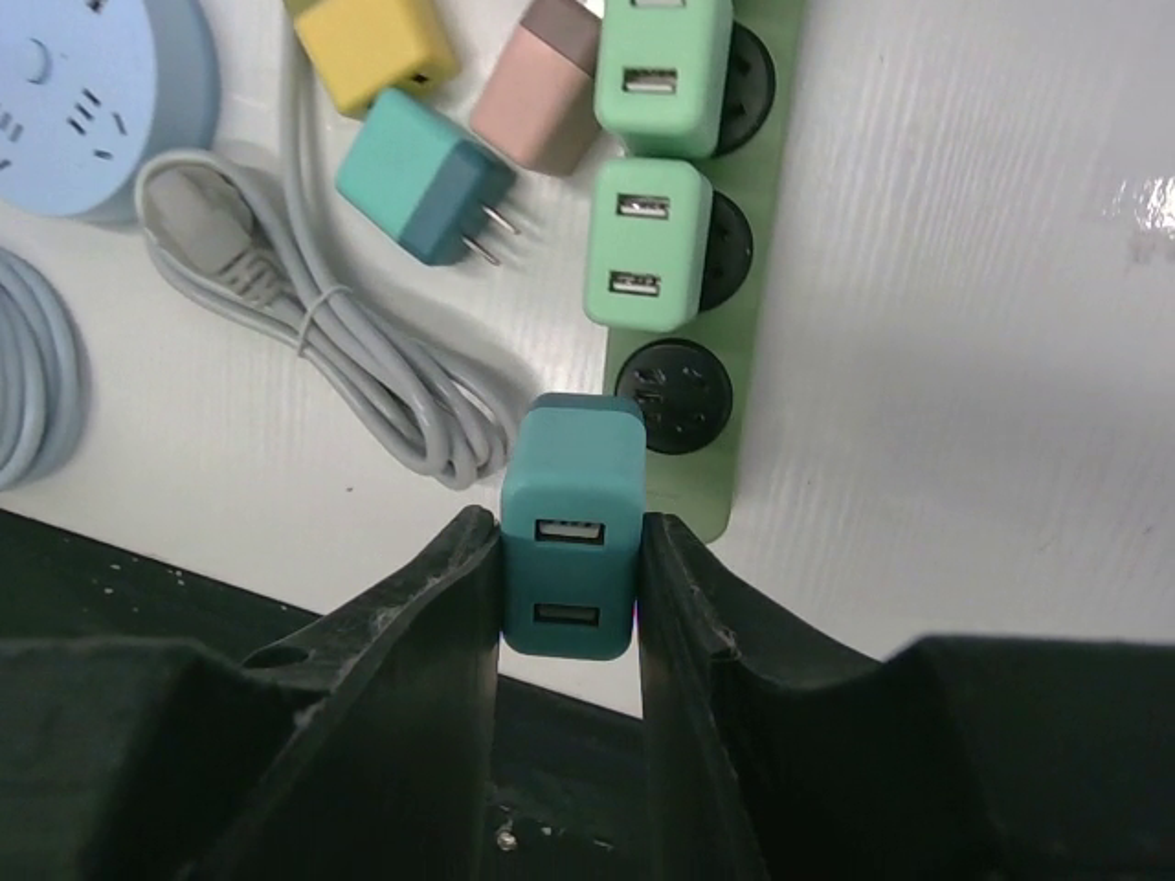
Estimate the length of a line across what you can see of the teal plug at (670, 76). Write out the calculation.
Real size ≈ 3.0 cm
Edges: (597, 70), (723, 81)
Size in the image = √((723 - 597)² + (81 - 70)²) = 126 px
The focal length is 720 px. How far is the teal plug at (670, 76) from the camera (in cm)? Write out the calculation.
Depth = focal length · real size / size in the image = 720 · 3.0 / 126 = 17.1 cm
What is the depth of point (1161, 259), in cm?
20.9
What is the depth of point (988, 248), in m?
0.219
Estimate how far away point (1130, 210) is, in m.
0.208
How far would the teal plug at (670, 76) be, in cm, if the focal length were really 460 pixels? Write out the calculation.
Depth = focal length · real size / size in the image = 460 · 3.0 / 126 = 11.0 cm
